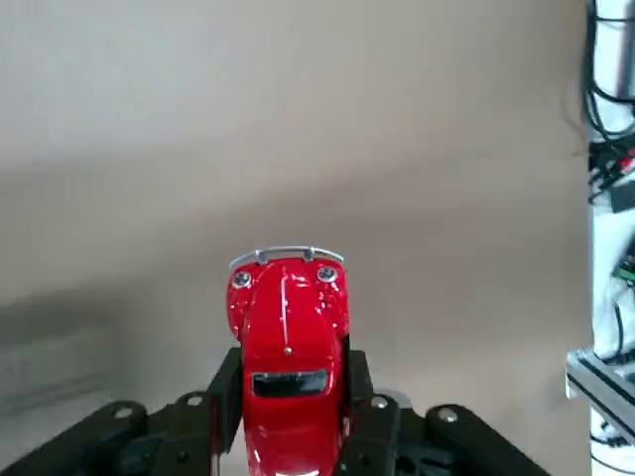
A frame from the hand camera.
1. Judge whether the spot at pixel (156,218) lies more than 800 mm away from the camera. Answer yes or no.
No
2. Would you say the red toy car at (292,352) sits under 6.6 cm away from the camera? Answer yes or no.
No
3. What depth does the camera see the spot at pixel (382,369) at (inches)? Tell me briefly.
The spot at pixel (382,369) is at a depth of 19.3 in.
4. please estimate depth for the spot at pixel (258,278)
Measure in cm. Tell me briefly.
From the lens, the spot at pixel (258,278) is about 14.2 cm away.
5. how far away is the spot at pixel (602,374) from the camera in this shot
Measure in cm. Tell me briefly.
The spot at pixel (602,374) lies at roughly 48.0 cm from the camera.
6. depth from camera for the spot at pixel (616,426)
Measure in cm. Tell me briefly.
The spot at pixel (616,426) has a depth from the camera of 44.0 cm.
